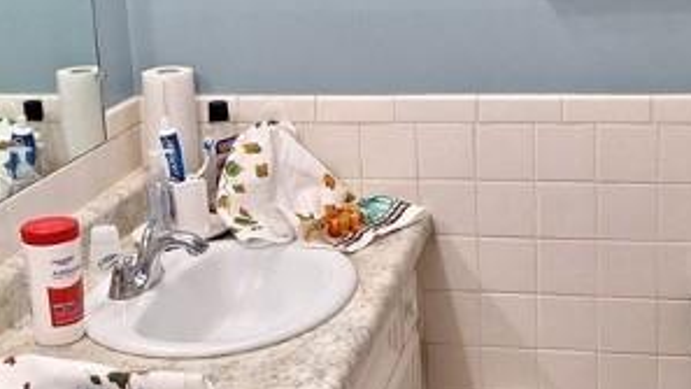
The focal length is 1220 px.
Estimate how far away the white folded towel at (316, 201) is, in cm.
226.4
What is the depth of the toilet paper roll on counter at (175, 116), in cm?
231.6
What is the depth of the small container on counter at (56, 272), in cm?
175.9
